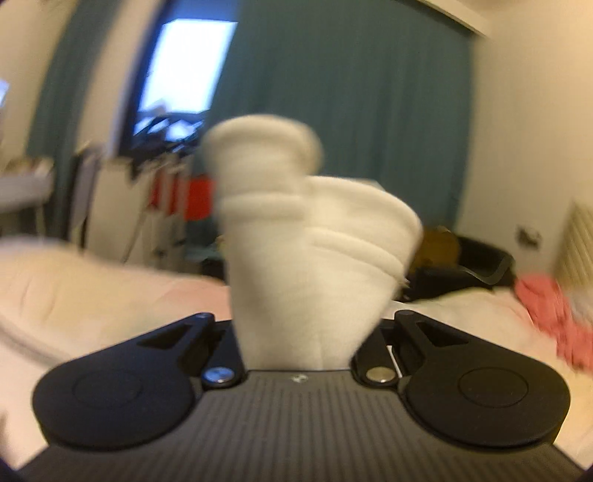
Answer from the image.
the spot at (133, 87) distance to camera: 1.41 m.
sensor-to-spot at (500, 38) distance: 1.17 m.
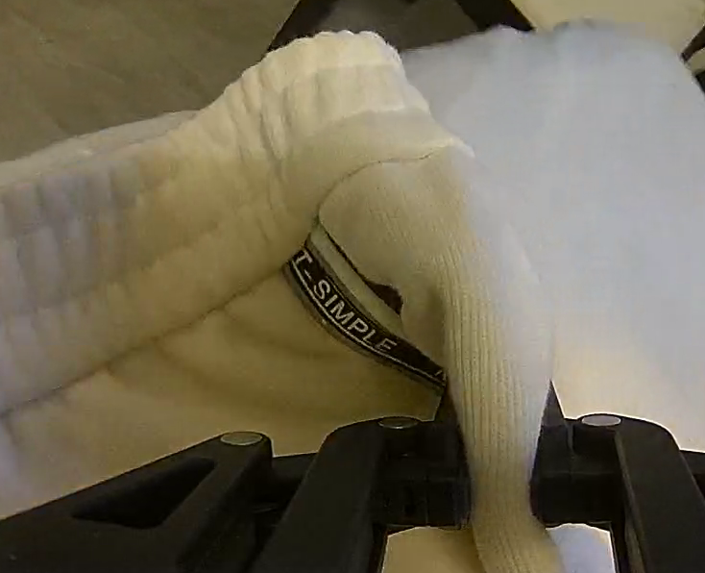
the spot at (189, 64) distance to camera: 0.99 m.
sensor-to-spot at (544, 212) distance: 0.26 m.
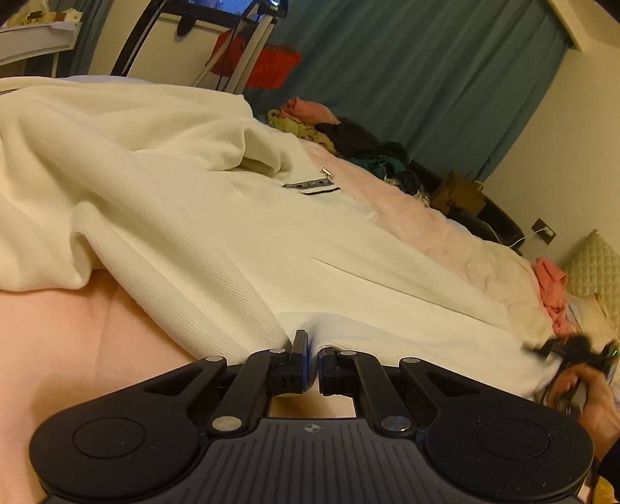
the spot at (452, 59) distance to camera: 1.20 m.
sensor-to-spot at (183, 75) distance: 1.22 m.
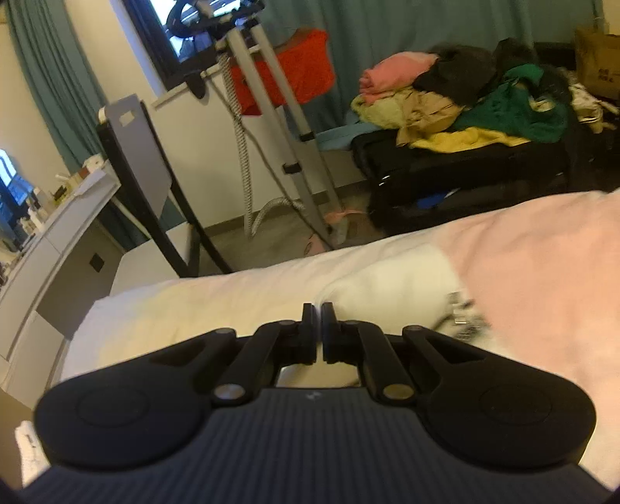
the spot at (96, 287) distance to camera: 1.37 m.
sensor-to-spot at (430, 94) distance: 0.73 m.
